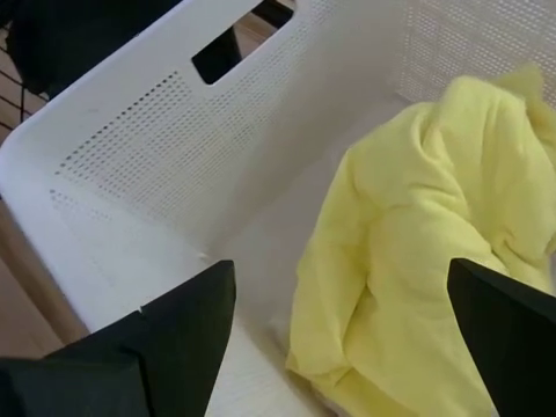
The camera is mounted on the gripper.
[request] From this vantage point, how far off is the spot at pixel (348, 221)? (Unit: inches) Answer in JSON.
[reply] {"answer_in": 9.8}
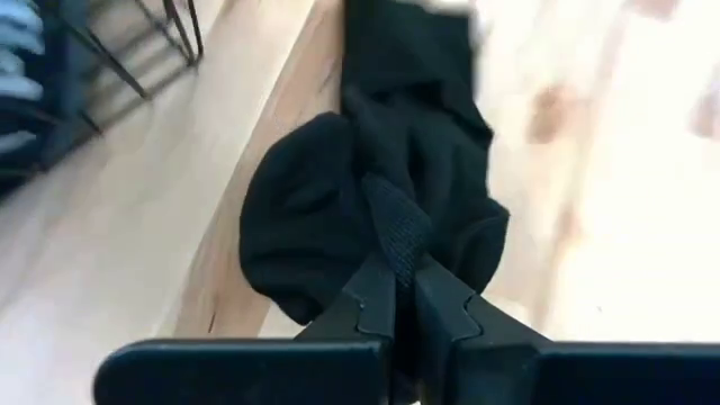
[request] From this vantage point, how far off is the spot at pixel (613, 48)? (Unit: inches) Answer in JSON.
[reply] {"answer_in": 9.1}
